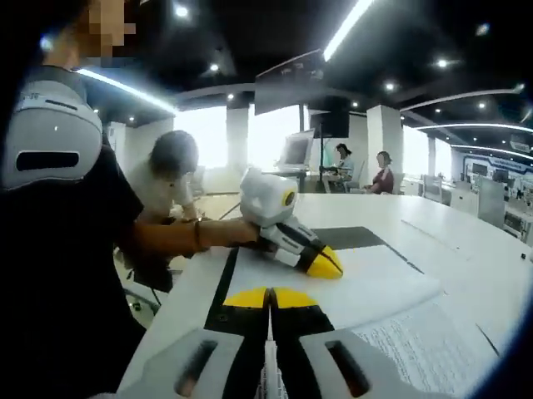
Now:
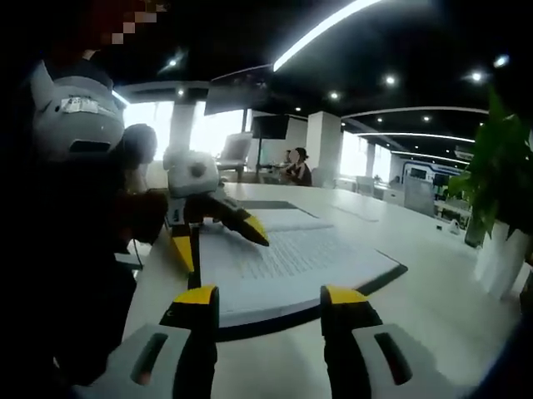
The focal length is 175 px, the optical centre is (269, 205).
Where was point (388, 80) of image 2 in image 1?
[439, 64]
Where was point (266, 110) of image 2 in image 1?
[321, 107]
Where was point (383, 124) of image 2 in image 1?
[441, 115]
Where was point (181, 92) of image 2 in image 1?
[231, 96]
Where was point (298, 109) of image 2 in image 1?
[355, 104]
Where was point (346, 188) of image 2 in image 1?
[414, 191]
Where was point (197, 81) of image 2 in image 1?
[246, 83]
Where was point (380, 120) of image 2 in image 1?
[438, 110]
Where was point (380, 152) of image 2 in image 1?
[440, 147]
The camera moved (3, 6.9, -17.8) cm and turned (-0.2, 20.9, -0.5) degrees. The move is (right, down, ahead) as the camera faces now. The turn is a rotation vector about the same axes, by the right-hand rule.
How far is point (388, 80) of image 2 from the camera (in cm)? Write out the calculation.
In image 1: (439, 64)
Lens distortion: too large to triangulate
Depth by eye ≈ 194.2 cm
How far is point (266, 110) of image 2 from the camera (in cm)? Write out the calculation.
In image 1: (321, 107)
Lens distortion: too large to triangulate
Depth by eye ≈ 465.1 cm
